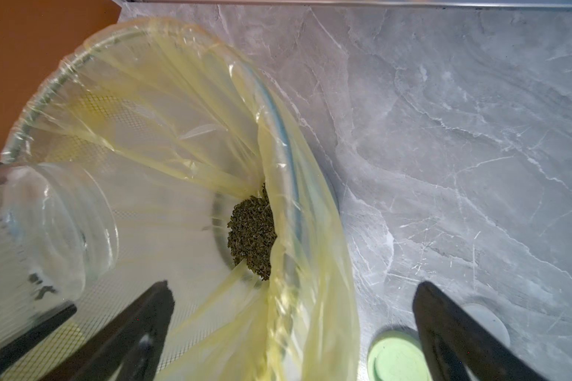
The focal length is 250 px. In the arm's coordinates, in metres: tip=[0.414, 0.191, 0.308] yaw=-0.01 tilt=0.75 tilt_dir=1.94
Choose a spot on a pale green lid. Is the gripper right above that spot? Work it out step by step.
Pale green lid: pixel (395, 360)
Where the gripper would land: (304, 286)
Gap right in the picture ≈ 0.038 m
Gap up in the picture ≈ -0.143 m
Picture right, in the arm's axes = (cos(yaw), sin(yaw)) = (cos(-0.01), sin(-0.01)) = (1.000, -0.010)
Picture up, in the arm's axes = (-sin(yaw), cos(yaw)) = (0.010, 1.000)
Move = gap right × picture right + gap up × picture up = 0.038 × (1.000, -0.010) + (-0.143) × (0.010, 1.000) = (0.037, -0.143) m
Target = tip + move = (0.414, 0.191) + (0.037, -0.143) = (0.451, 0.048) m
Length of the move = √(0.037² + (-0.143)²) = 0.148 m
Lined up (within 0.02 m)? 0.148 ≥ 0.02, so no
